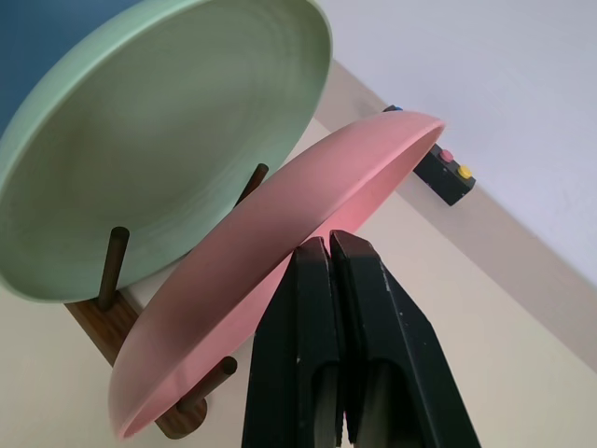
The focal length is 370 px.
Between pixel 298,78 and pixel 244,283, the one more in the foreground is pixel 244,283.
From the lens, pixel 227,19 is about 14.3 cm away.
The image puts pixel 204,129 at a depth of 20.8 cm.
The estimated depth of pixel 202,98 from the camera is 18.6 cm.
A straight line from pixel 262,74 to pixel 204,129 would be 4.4 cm long.
